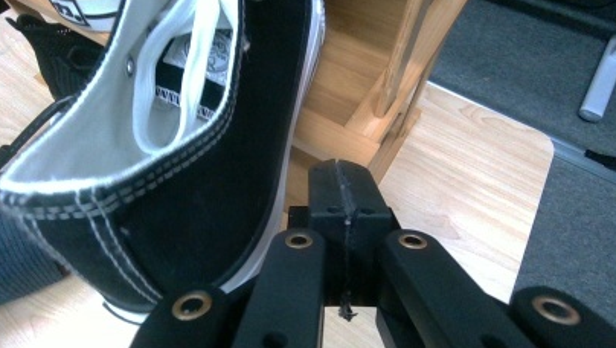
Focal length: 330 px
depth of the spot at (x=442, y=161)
Approximately 390 millimetres
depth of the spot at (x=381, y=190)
Approximately 371 millimetres
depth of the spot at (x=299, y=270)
Approximately 64 millimetres
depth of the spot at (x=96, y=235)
Approximately 67 millimetres
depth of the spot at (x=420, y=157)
Approximately 392 millimetres
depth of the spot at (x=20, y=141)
Approximately 259 millimetres
